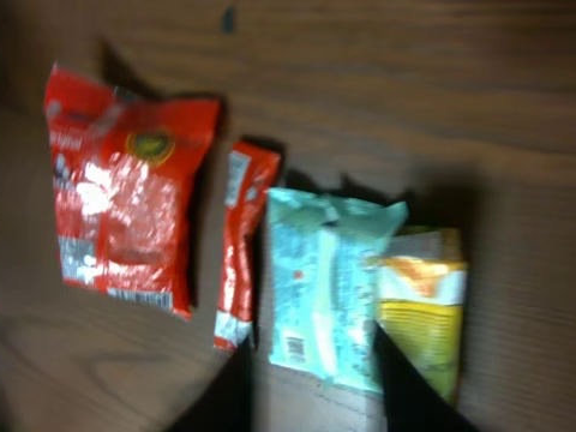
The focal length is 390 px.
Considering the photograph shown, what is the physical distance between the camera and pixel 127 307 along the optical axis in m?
0.331

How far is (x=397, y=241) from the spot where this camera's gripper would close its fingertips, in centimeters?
11.8

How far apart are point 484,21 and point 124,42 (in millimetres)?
226

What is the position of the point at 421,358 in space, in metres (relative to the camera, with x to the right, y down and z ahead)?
(0.065, 0.069, 0.185)

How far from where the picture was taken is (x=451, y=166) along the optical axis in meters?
0.211

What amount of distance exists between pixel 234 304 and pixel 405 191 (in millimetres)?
141

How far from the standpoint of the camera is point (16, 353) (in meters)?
0.405

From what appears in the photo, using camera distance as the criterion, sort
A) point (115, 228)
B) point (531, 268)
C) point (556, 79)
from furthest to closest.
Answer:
point (115, 228), point (531, 268), point (556, 79)

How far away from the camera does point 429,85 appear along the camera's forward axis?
20.5cm

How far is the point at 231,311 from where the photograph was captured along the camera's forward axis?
0.280 m

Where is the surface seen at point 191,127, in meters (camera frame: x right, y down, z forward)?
(-0.060, -0.055, 0.245)

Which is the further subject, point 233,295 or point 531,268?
point 233,295

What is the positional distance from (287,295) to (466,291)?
106mm

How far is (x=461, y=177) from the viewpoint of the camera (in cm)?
21.0

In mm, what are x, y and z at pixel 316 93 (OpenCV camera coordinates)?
(17, -72, 229)

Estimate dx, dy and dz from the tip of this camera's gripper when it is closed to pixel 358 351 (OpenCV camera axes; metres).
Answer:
(0.037, 0.044, 0.129)

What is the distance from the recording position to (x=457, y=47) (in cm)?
19.6

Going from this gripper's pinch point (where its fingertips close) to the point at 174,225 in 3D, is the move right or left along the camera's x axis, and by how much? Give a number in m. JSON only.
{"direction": "left", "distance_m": 0.077}

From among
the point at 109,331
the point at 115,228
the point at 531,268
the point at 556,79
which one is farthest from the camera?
the point at 109,331

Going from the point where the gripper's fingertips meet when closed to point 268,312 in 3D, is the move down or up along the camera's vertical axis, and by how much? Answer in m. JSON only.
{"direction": "down", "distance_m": 0.034}

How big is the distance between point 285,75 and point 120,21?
0.125 meters

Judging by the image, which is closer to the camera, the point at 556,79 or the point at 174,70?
the point at 556,79

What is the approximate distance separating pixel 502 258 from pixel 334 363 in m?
0.117

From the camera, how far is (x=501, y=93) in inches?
7.62

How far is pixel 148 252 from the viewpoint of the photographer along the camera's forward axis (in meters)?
0.263

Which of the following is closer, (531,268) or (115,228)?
(531,268)

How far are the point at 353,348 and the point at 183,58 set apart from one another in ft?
0.692
